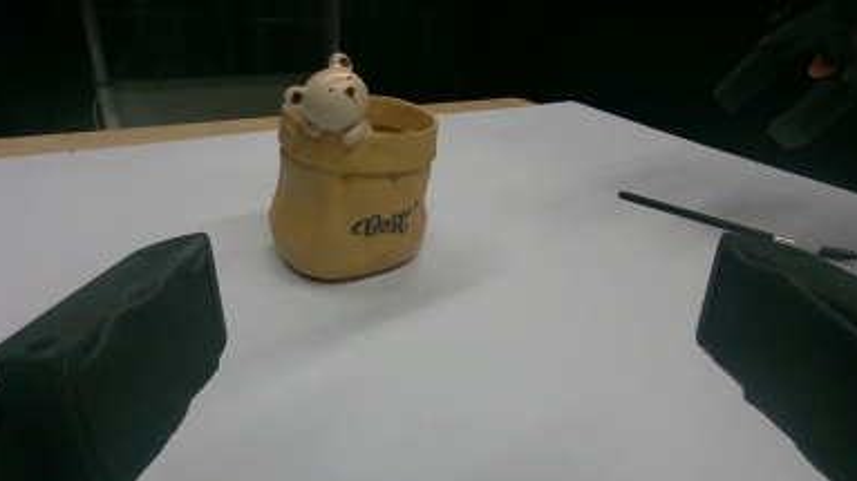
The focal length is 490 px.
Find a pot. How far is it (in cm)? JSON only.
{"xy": [352, 191], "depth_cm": 22.2}
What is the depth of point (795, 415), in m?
0.07
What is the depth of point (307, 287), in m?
0.24
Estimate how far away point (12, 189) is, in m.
0.29
